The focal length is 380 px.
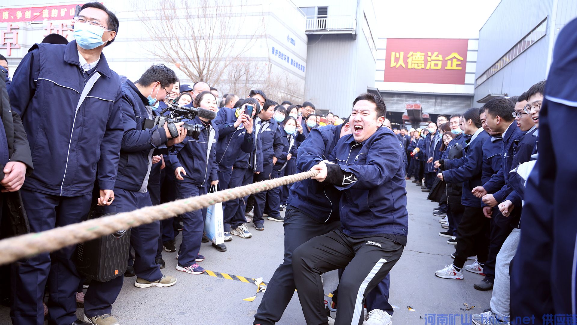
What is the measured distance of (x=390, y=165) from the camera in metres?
2.68

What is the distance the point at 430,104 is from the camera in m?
34.2

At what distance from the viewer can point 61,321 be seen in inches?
103

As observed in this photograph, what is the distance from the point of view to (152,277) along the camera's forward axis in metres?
3.49

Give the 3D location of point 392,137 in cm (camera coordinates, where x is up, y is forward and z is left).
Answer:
(19, 288, -79)

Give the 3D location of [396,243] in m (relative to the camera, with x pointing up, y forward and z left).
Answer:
(-0.57, 2.66, -0.76)

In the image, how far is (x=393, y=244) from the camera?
2631 mm

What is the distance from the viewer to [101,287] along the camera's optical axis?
108 inches

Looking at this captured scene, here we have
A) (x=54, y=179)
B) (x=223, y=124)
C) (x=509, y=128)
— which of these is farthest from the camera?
(x=223, y=124)

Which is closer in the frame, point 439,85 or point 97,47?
point 97,47

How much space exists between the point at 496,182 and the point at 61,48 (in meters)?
3.90

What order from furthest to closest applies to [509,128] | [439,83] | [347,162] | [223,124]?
[439,83] > [223,124] > [509,128] > [347,162]

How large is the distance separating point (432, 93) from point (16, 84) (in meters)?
35.0

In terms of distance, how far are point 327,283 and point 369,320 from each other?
1.06m

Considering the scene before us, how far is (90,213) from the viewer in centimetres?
279

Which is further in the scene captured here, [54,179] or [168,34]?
[168,34]

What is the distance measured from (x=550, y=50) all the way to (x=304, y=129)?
9.67 m

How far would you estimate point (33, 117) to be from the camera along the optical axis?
7.91 ft

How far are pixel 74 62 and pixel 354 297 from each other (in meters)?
2.35

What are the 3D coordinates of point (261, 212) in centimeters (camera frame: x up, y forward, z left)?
(-79, 600, 42)

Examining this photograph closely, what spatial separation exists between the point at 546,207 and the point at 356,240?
1.72m

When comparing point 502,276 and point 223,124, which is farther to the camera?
point 223,124

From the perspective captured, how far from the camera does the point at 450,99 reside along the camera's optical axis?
33938 mm
